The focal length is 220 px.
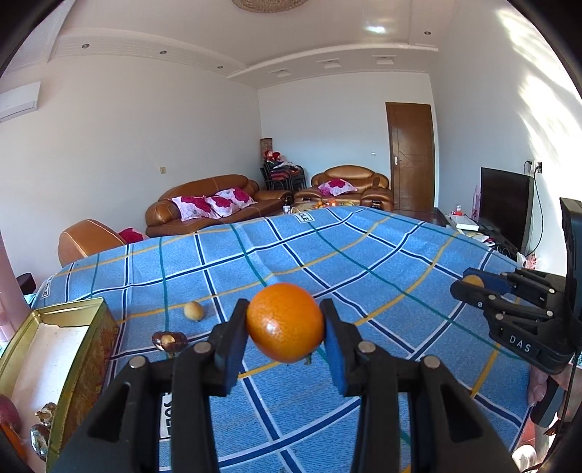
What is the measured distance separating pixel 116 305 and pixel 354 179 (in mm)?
3763

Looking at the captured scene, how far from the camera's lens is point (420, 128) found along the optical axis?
3.108 metres

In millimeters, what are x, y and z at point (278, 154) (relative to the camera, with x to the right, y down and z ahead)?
(-124, -1847, 4065)

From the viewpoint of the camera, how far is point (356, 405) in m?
0.143

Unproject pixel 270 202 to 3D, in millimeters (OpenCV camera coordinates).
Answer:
(-213, -695, 3254)

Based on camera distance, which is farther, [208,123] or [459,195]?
[208,123]

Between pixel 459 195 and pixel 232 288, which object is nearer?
pixel 232 288

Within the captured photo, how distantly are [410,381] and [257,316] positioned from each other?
70mm

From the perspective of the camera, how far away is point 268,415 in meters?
0.145

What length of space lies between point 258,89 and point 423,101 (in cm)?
341.2

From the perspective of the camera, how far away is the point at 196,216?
2288mm

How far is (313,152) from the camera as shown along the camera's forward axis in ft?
13.325

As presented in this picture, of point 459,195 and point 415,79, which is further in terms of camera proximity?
point 415,79

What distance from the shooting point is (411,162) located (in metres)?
3.447

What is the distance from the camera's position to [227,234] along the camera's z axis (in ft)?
1.421

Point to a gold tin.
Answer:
(76,365)

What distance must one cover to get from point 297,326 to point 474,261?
32.2 cm

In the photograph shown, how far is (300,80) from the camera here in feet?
11.753

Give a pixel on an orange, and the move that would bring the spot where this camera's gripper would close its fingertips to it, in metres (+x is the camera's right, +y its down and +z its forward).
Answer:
(286, 322), offset (0.001, -0.003, -0.038)
